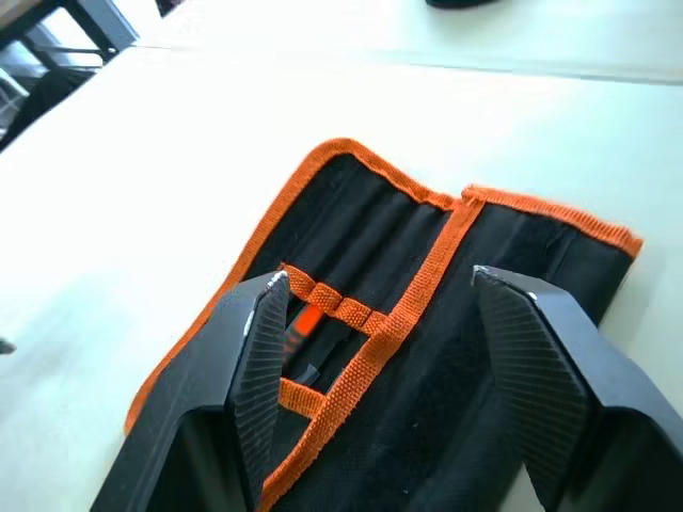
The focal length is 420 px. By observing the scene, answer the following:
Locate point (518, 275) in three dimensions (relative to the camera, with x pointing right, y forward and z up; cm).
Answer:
(3.8, 9.0, -0.5)

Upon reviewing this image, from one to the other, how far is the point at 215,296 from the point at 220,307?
13.1cm

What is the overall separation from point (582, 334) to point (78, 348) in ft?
0.81

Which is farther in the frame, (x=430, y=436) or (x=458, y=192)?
(x=458, y=192)

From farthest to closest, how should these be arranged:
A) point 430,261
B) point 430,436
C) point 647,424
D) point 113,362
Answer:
point 113,362
point 430,261
point 430,436
point 647,424

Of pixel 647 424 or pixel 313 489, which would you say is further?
pixel 313 489

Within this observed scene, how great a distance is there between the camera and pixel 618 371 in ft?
0.20

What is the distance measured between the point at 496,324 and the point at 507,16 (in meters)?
0.23

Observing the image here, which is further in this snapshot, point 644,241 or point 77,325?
point 77,325

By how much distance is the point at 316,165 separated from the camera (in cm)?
20.4

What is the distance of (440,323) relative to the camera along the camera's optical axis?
0.15 metres

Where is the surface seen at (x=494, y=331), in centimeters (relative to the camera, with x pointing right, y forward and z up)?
(3.4, 9.3, -1.7)

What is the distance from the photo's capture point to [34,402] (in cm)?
21.8

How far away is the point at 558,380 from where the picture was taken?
64 millimetres

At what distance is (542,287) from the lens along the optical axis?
0.264 ft

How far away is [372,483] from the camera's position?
13.2 centimetres

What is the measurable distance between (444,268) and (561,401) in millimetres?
102

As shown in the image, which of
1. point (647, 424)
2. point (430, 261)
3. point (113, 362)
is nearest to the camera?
point (647, 424)

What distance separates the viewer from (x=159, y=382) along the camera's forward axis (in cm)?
6.1

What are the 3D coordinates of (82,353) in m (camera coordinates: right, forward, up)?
(-0.140, 0.223, -0.054)

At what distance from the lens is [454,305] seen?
15.5 centimetres

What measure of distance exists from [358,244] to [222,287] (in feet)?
0.23

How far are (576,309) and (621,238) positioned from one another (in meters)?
0.09
